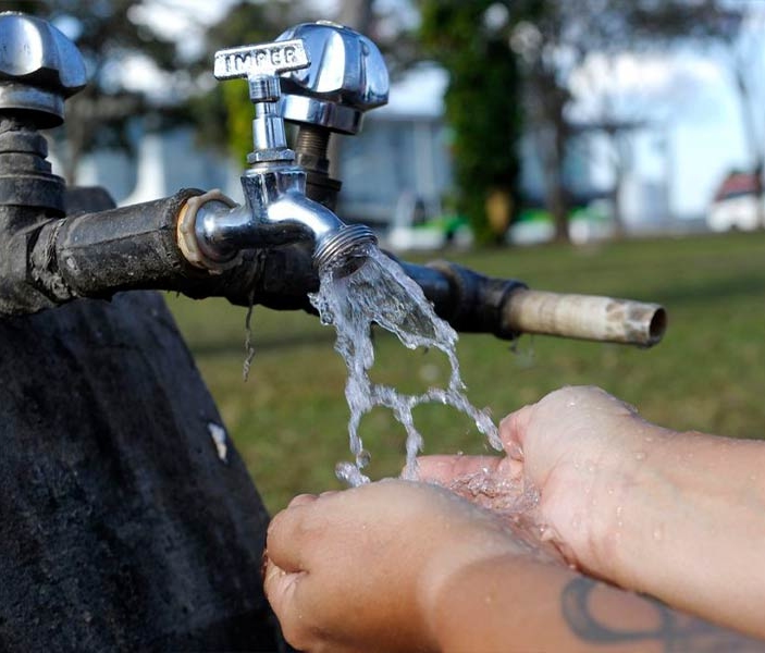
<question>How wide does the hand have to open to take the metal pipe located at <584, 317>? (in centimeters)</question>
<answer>~2.3 cm</answer>
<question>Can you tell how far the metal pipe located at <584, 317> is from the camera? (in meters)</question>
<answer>~0.983 m</answer>
